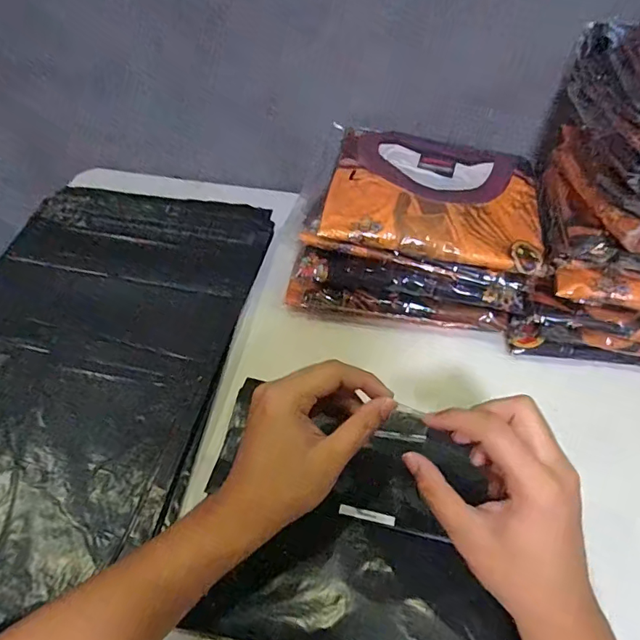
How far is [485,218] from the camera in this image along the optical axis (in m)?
0.50

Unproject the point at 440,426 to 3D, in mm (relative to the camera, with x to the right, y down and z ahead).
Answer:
(80, 71, 324)

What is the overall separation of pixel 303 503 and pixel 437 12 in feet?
1.78

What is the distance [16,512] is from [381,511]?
0.30 meters

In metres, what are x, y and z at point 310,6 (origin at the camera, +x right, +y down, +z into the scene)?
(-0.011, -0.354, 0.551)

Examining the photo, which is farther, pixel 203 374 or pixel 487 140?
pixel 487 140

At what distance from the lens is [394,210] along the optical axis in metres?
0.48

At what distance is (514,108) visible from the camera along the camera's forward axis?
574 millimetres

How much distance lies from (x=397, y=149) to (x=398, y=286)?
166 mm

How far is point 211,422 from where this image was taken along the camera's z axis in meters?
0.47

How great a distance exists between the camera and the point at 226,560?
0.32 meters

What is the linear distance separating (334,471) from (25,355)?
35.4cm

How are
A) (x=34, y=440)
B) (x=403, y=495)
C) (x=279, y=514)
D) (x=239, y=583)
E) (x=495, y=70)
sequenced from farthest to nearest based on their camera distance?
(x=495, y=70) > (x=34, y=440) > (x=403, y=495) > (x=239, y=583) > (x=279, y=514)

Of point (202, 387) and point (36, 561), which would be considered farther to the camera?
point (202, 387)

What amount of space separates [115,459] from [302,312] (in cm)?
23.9

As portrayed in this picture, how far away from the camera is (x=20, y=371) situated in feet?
1.59

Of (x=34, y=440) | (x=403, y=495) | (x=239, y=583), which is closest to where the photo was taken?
(x=239, y=583)

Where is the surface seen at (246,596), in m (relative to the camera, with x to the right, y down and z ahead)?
(-0.054, 0.201, 0.354)

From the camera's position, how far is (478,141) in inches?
23.83

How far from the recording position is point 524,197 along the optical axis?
52.9cm

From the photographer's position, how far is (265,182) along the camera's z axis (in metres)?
0.79

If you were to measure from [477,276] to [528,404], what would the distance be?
17.9 centimetres

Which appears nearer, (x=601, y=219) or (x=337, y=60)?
(x=601, y=219)
